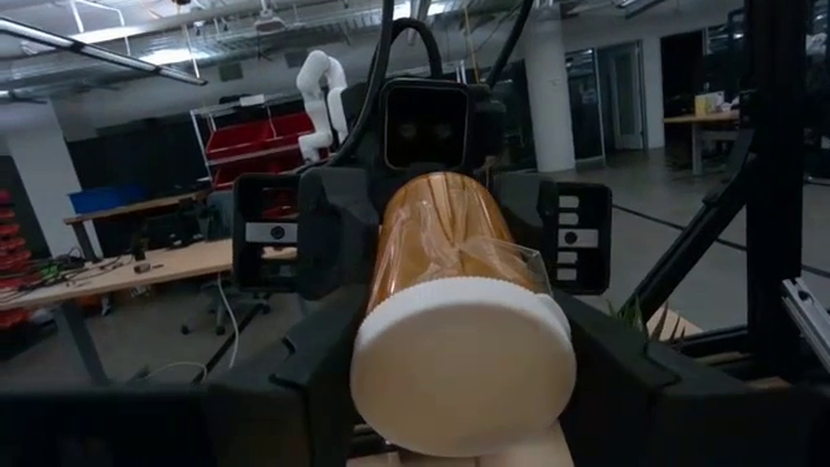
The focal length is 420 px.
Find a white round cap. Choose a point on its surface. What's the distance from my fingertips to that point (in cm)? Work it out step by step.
Where the fingertips would meet: pixel (456, 310), depth ≈ 11.0 cm
White round cap: pixel (464, 361), depth ≈ 7.4 cm
Forward = object depth − fingertip depth = 7.4 − 11.0 = -3.6 cm
Right of the fingertips ≈ -0.2 cm
Down from the fingertips ≈ 0.3 cm
Distance = √(forward² + right² + down²) = √((-3.6)² + (-0.2)² + 0.3²) = 3.6 cm
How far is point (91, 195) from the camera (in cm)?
384.4
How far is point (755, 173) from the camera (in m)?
0.387
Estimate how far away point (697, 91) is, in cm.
497.7
